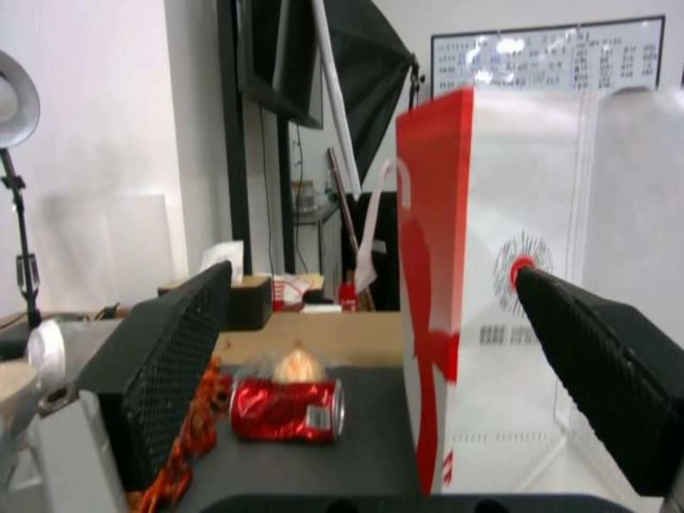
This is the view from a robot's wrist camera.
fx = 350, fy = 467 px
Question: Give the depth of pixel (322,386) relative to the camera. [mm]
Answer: Its depth is about 444 millimeters.

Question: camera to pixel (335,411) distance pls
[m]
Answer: I'd say 0.431 meters.

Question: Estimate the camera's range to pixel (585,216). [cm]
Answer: 23.8 centimeters, roughly.

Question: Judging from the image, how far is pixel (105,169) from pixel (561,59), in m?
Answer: About 2.818 meters, straight-line.

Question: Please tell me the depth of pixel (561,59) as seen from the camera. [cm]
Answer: Around 245.1 centimeters.

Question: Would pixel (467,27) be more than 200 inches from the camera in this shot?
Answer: no

